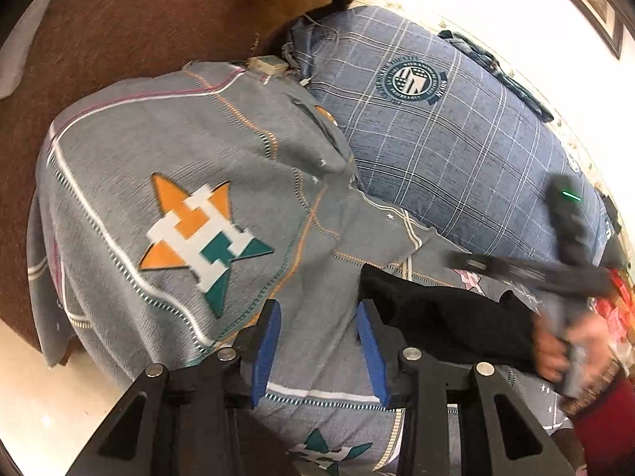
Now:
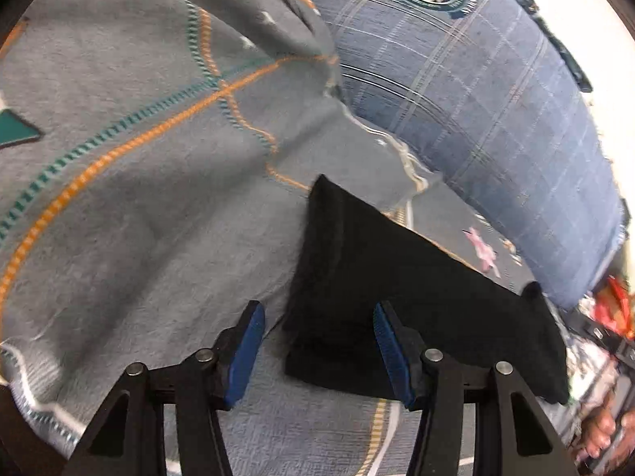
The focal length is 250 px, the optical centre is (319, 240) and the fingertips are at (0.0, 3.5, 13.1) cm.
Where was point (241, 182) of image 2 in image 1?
[326, 260]
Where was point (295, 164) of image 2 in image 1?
[346, 245]
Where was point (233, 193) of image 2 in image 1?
[324, 266]
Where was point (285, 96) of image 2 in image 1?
[333, 203]
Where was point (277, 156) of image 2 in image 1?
[338, 243]
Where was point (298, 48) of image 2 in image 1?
[336, 170]
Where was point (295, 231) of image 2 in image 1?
[352, 283]
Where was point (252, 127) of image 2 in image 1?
[327, 230]
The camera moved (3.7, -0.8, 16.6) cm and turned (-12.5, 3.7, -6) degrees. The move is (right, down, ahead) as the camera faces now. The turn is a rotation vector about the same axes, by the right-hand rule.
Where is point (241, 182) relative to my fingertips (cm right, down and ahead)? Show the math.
Match in image 1: (326, 260)
Lens distortion: small
With the camera's turn undone = (326, 260) rotated by (12.5, -3.7, 6) degrees = (311, 205)
Disparity in x = 311 - 241 = 70 px
Pixels from centre = 311 - 319 = -8 px
Depth = (focal length * move right - pixels from centre * move ahead) / disparity = (250 * 3.7 - (-8) * 16.6) / 70 = (925 - (-132.8)) / 70 = 1057.8 / 70 = 15.1 cm
Right of the camera ~ -5.0 cm
Down from the camera ~ -3.7 cm
Offset = (right, down, depth) - fingertips = (-5.0, -3.7, 15.1) - (0.0, 3.5, 13.1) = (-5.0, -7.2, 2.0) cm
Would the fingertips close on that exact spot? no
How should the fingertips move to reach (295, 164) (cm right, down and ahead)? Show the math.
Match in image 1: (346, 245)
Lens distortion: small
With the camera's turn undone = (346, 245) rotated by (12.5, -3.7, 6) degrees = (332, 192)
Disparity in x = 332 - 295 = 37 px
Pixels from centre = 332 - 319 = 13 px
Depth = (focal length * move right - pixels from centre * move ahead) / disparity = (250 * 3.7 - 13 * 16.6) / 37 = (925 - 215.8) / 37 = 709.2 / 37 = 19.2 cm
Right of the camera ~ -1.9 cm
Down from the camera ~ -6.0 cm
Offset = (right, down, depth) - fingertips = (-1.9, -6.0, 19.2) - (0.0, 3.5, 13.1) = (-1.9, -9.5, 6.1) cm
Would the fingertips close on that exact spot? no
